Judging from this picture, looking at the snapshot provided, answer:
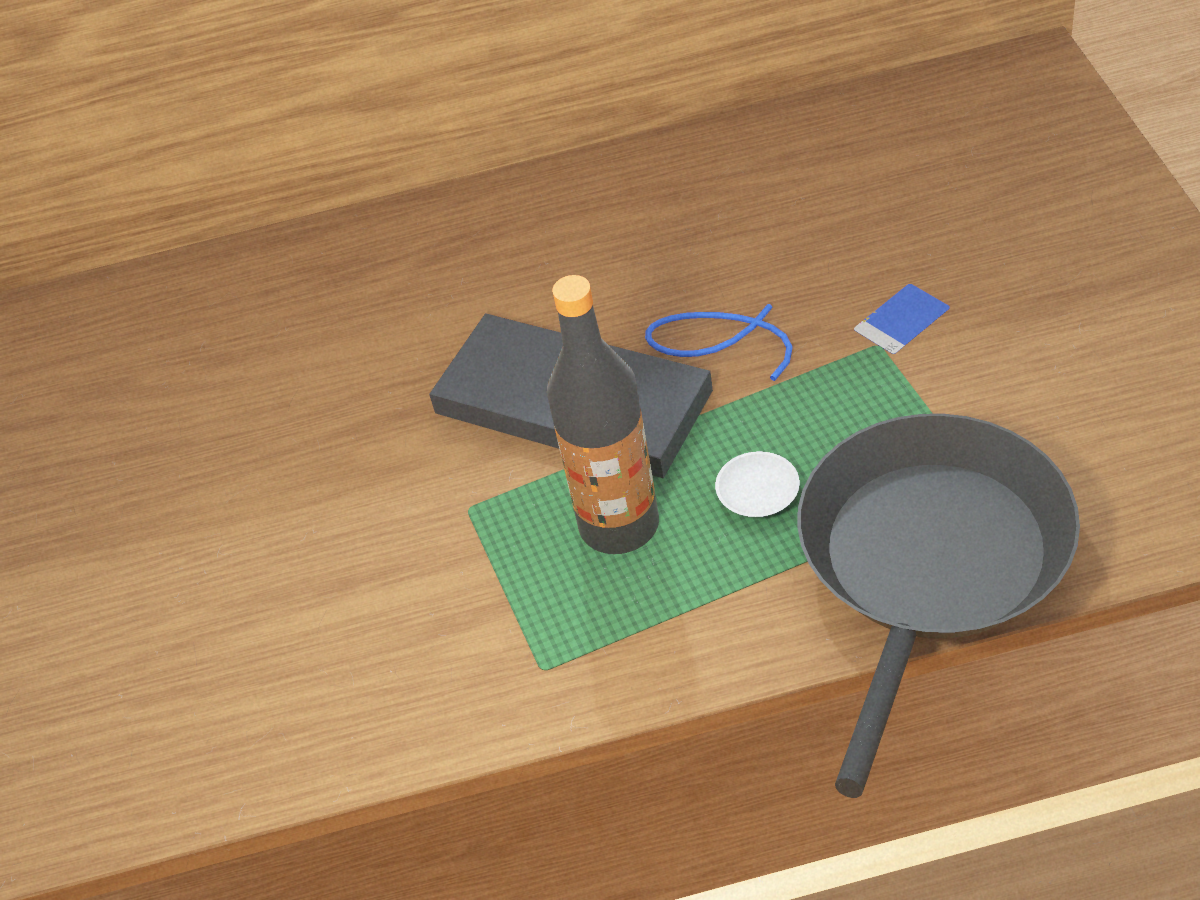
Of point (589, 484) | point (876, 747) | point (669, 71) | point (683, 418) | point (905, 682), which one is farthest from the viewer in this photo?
point (905, 682)

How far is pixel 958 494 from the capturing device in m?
1.481

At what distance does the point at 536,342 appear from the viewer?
1.642 metres

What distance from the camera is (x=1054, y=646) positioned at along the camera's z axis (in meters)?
2.065

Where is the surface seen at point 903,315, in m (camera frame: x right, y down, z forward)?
(0.305, -0.135, 1.641)

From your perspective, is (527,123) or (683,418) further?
(527,123)

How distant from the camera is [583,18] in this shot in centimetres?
175.9

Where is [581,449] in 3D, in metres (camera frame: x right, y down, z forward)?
(-0.016, 0.000, 1.386)

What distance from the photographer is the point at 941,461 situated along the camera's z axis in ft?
4.937

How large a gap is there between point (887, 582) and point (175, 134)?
900 millimetres

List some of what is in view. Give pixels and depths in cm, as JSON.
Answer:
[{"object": "pan", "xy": [932, 541], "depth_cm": 145.1}, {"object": "bottle", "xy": [600, 430], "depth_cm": 136.5}]

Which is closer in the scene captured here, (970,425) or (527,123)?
(970,425)

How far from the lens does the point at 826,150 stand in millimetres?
1822

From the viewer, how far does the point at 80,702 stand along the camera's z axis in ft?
4.817

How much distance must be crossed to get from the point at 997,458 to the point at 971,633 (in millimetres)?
189

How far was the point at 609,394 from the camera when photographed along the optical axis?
1348 mm

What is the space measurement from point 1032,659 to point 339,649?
98.0 cm

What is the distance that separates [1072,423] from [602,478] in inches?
17.92
